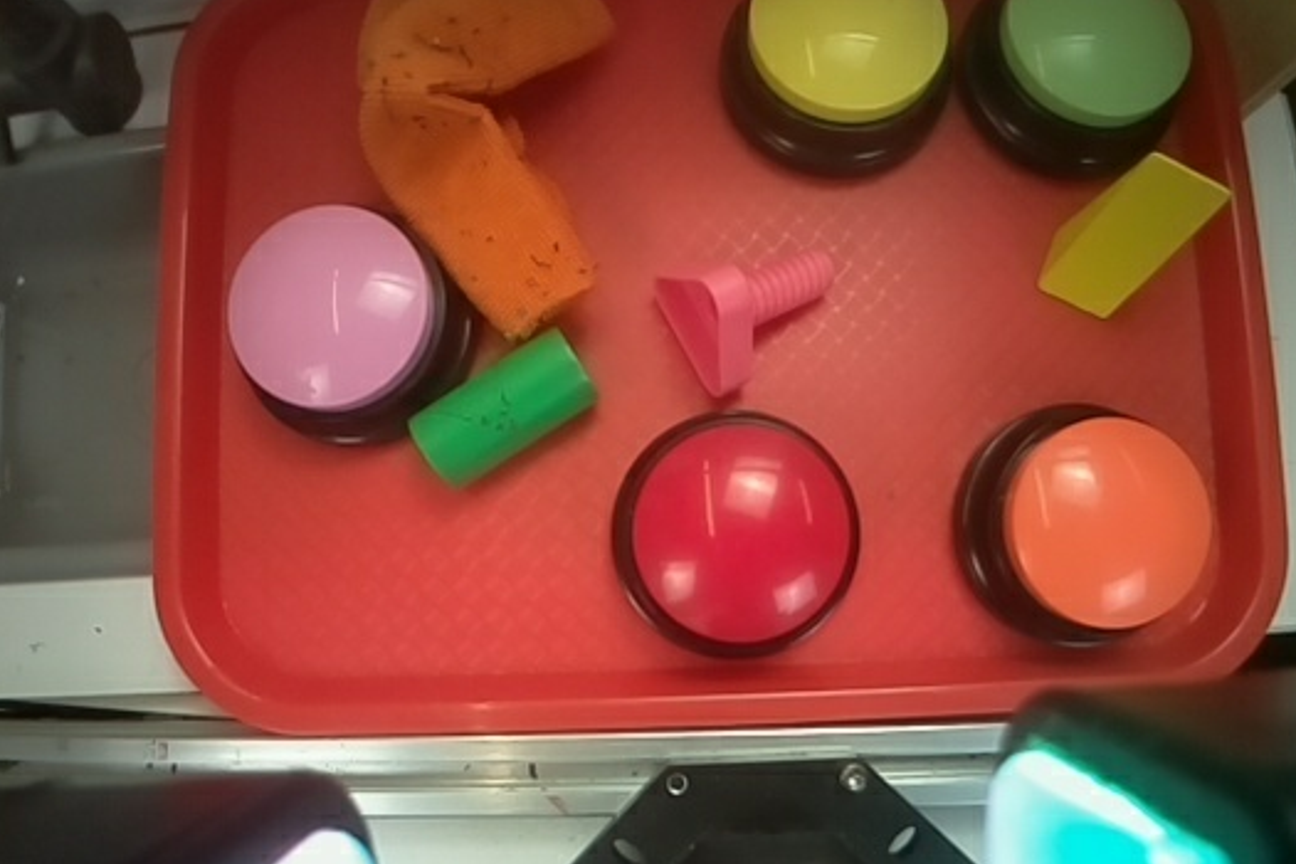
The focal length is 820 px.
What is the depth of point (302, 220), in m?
0.29
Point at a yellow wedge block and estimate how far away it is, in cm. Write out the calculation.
Position in the image: (1131, 235)
Edge pixels: (1060, 299), (1191, 168)
Span in pixels = √((1191 − 1060)² + (299 − 168)²) = 185 px
True span ≈ 6.6 cm
Distance = focal length × true span ÷ span in pixels = 820 × 6.6 ÷ 185 = 29.3 cm
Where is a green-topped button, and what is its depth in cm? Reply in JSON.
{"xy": [1092, 38], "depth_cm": 28.1}
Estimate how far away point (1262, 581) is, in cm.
29.4
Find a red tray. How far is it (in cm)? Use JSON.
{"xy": [245, 640], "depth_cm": 30.0}
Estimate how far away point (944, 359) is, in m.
0.31
